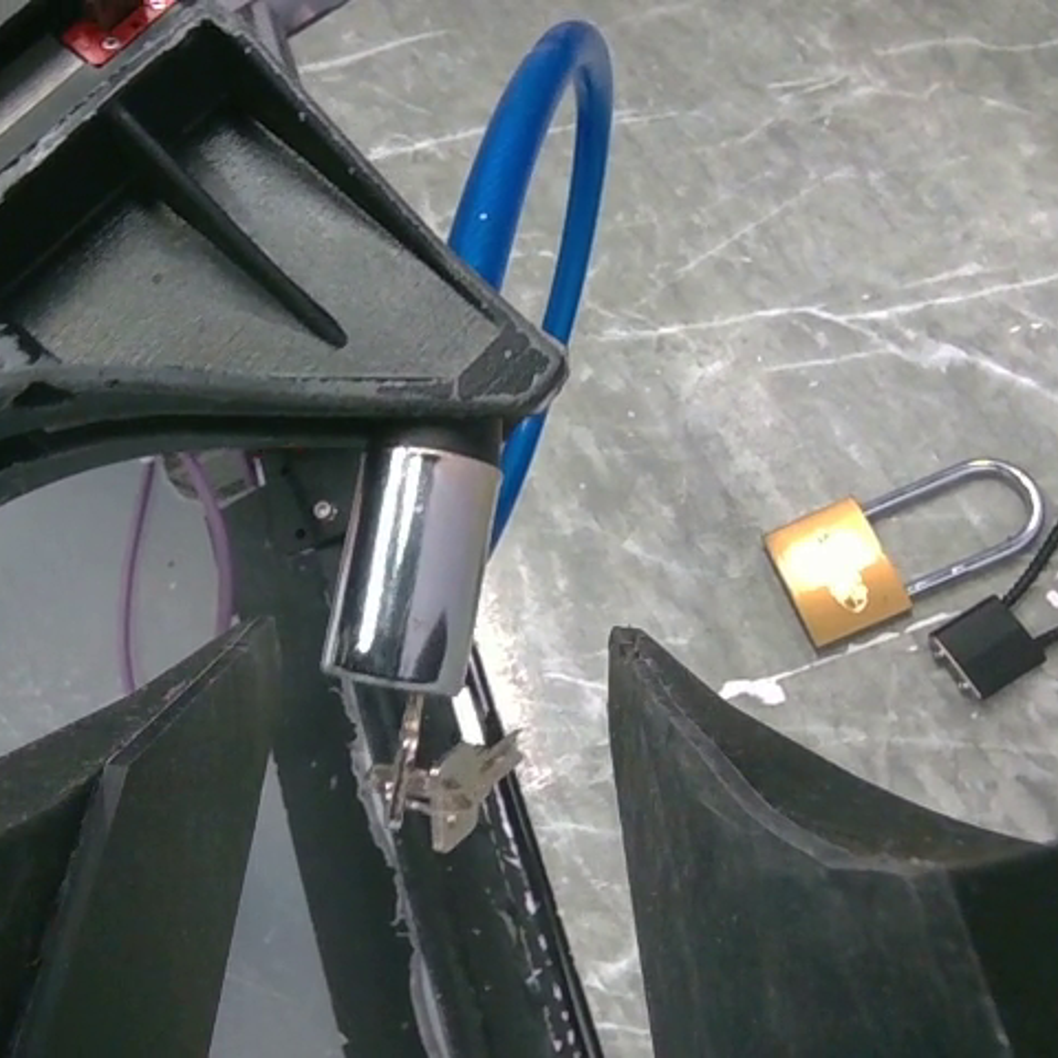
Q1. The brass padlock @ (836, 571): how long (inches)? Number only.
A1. 4.5

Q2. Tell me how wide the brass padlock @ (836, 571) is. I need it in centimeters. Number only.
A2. 4.8

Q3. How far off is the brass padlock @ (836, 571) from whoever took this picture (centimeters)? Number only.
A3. 42.7

